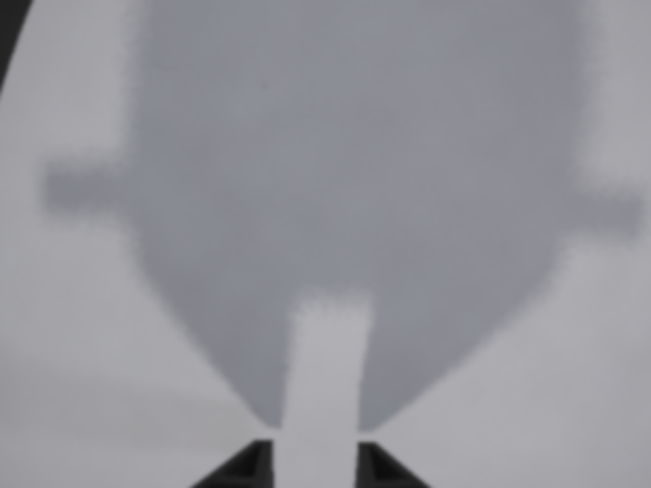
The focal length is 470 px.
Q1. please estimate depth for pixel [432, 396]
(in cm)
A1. 9.7

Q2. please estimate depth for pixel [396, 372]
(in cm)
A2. 9.6

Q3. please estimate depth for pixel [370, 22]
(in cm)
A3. 8.1

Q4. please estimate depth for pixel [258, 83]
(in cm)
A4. 8.4

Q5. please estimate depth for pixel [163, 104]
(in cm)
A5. 8.5

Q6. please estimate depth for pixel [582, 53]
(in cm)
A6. 8.1

